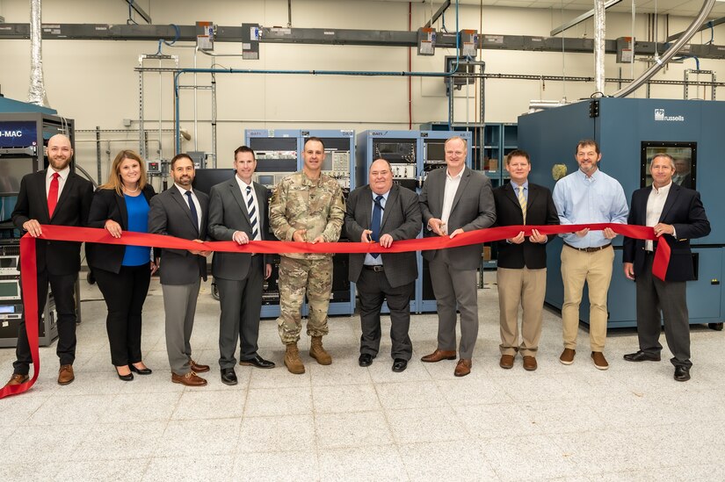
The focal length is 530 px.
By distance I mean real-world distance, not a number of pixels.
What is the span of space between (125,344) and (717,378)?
14.0 feet

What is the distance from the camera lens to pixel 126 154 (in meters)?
3.58

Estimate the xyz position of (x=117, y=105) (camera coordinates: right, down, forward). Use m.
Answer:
(-4.09, -2.26, 8.90)

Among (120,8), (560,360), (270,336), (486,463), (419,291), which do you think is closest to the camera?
(486,463)

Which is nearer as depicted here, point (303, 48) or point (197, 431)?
point (197, 431)

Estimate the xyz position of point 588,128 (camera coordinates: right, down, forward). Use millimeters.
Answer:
(2120, -1056, 5008)

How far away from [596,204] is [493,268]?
17.3 feet

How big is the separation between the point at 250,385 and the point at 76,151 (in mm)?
7070

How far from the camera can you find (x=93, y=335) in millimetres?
4996

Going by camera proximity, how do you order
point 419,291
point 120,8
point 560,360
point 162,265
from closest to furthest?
point 162,265, point 560,360, point 419,291, point 120,8

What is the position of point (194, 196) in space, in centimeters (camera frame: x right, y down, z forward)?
(-117, -31, 371)

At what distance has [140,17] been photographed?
904cm

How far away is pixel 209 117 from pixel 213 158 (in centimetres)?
83

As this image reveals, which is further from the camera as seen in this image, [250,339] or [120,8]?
[120,8]

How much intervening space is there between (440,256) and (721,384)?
2149mm

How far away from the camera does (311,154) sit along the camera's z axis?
375 cm

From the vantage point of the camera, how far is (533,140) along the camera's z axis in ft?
19.9

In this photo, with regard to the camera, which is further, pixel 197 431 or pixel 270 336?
pixel 270 336

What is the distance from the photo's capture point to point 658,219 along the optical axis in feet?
12.9

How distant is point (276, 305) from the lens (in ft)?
18.7

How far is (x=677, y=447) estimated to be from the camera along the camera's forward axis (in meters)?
2.84

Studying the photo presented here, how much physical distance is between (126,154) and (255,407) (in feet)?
6.15

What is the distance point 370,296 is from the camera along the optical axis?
13.2ft
